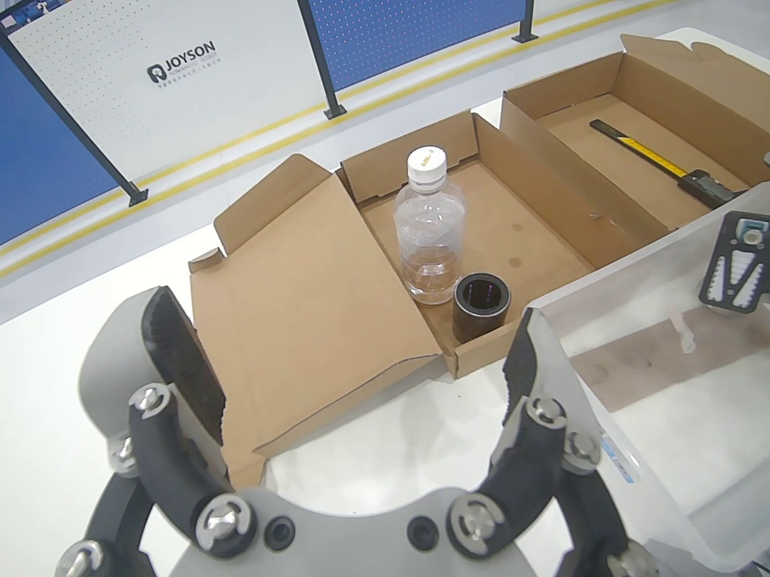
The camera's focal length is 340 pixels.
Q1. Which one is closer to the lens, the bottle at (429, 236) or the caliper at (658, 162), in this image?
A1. the bottle

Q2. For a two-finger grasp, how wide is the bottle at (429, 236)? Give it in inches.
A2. 2.5 in

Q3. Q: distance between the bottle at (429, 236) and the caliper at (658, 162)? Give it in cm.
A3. 38.1 cm

